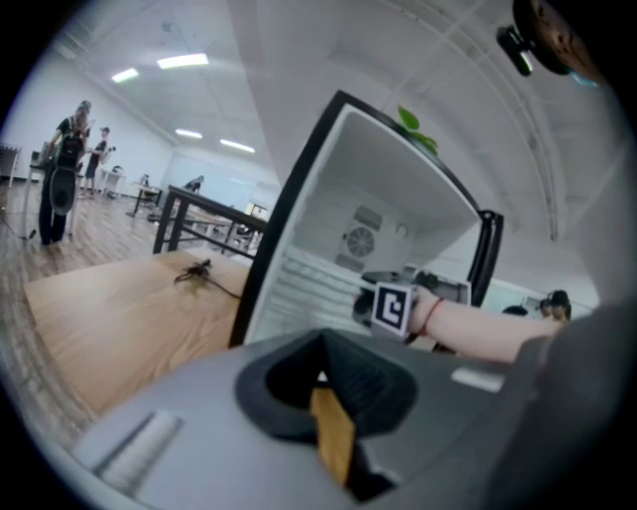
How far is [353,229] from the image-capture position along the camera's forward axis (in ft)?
1.290

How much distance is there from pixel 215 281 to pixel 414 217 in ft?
2.164

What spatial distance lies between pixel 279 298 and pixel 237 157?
193.59 inches

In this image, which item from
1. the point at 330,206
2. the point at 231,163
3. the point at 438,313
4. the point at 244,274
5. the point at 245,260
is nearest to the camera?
the point at 438,313

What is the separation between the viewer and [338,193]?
1.227 feet

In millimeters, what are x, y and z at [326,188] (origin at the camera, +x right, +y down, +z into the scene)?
(19, -173, 366)

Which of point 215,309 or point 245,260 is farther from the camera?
point 245,260

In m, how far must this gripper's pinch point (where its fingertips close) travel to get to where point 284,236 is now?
0.107

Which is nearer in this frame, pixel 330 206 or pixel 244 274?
pixel 330 206

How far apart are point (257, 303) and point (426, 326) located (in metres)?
0.209

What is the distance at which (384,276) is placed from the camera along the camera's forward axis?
9.95 inches

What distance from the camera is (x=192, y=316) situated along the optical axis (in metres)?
0.261

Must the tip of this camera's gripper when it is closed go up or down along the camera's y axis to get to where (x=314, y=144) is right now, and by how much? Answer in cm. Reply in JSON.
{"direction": "up", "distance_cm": 18.9}

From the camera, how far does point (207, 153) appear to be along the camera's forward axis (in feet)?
10.951

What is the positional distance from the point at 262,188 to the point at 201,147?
2420mm

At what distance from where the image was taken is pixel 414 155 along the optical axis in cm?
19.1

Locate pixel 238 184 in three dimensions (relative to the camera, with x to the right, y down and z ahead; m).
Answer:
(-2.332, -2.043, 3.748)

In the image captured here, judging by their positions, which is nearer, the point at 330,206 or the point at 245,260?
the point at 330,206

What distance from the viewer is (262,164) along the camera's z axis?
12.299ft

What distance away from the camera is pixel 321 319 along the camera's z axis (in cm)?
40.7

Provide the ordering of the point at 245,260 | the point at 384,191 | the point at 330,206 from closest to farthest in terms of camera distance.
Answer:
the point at 384,191 → the point at 330,206 → the point at 245,260

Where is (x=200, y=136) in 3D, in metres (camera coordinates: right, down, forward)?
(-3.397, -3.398, 2.892)

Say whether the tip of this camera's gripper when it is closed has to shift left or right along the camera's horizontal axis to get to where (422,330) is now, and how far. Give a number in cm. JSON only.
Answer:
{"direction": "right", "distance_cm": 11.8}

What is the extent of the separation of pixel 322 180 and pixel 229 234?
213.3 cm

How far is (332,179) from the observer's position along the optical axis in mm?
357

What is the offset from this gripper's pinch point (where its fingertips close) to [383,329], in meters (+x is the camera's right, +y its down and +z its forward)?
(0.068, 0.034, 0.050)

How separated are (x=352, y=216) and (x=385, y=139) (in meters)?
0.216
